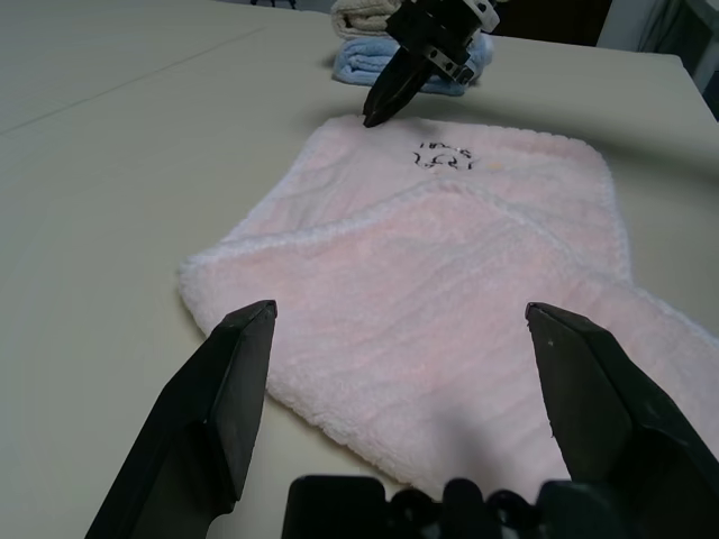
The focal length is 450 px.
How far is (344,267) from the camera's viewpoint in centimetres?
23.6

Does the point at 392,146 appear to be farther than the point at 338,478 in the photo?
Yes

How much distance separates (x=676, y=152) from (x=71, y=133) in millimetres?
514

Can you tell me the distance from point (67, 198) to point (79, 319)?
11.0 cm

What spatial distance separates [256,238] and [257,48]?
0.383 metres

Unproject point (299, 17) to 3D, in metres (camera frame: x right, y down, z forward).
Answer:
(-0.091, -0.383, 0.651)

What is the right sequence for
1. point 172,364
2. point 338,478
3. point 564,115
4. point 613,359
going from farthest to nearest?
point 564,115
point 172,364
point 613,359
point 338,478

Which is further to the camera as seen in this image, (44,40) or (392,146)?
(44,40)

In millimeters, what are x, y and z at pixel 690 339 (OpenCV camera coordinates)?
(163, 32, 217)

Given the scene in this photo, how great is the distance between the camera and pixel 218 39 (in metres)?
0.536

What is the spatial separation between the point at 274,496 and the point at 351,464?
29 mm

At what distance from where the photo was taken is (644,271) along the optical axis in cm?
26.8

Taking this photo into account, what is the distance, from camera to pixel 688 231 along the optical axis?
11.99 inches

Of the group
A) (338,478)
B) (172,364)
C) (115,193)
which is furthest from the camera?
(115,193)

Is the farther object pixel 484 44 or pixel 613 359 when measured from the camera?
pixel 484 44

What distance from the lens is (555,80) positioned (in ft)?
1.729

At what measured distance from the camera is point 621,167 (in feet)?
1.217

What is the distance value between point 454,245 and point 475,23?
0.623 ft

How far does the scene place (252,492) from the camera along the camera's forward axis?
15.2 centimetres

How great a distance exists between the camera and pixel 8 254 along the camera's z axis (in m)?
0.230

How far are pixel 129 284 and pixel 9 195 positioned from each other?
123 mm

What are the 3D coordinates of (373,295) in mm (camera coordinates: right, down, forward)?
(6, 11, 223)

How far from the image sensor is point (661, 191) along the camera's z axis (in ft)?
1.133
